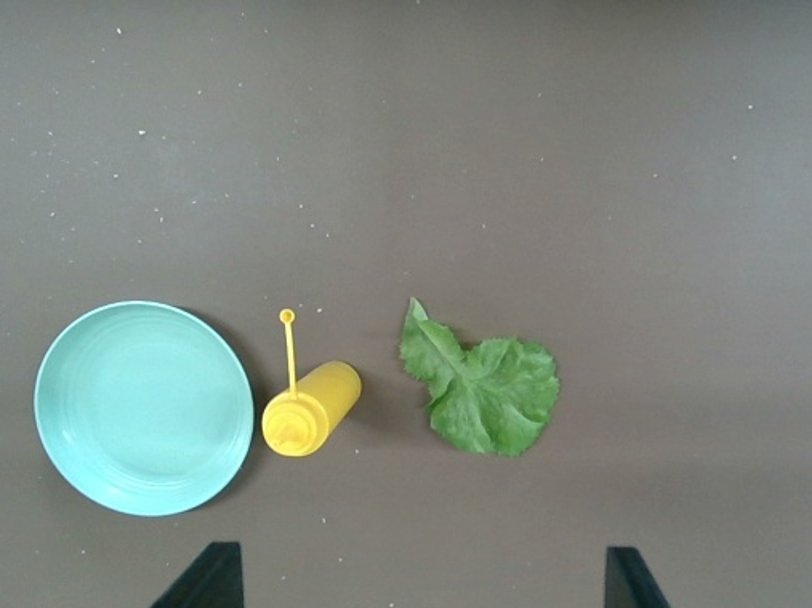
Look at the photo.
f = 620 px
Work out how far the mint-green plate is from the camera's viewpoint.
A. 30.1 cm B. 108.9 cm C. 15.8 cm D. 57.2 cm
D
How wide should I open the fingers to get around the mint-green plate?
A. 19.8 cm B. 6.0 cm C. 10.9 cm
A
